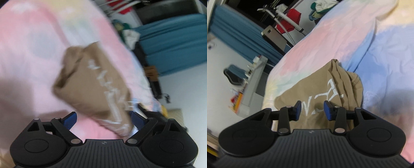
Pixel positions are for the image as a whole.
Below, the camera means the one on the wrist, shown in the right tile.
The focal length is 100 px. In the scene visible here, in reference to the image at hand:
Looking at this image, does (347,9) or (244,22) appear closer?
(347,9)

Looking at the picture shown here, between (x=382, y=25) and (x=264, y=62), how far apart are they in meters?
1.973

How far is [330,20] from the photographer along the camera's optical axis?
15.32 inches

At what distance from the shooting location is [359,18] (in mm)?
254

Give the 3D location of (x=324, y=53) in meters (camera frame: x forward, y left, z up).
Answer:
(0.307, -0.041, 0.094)

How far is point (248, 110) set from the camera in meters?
0.976

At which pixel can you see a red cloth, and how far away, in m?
(288, 26), 1.113 m

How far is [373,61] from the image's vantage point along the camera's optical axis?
16.9 cm

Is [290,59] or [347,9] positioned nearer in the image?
[347,9]

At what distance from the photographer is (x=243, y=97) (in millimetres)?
1004

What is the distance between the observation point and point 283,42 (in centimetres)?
112.6

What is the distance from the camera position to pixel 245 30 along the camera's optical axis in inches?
56.16

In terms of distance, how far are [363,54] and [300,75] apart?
0.759ft

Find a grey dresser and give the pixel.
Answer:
(251, 82)

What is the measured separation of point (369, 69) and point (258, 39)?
2077mm

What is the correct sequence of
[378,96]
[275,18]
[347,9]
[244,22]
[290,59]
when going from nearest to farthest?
[378,96], [347,9], [290,59], [275,18], [244,22]

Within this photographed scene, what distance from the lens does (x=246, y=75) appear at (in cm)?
143.4

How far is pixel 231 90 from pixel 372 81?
5.566 ft

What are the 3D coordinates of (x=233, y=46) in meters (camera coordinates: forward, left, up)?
(1.519, 1.764, 0.798)
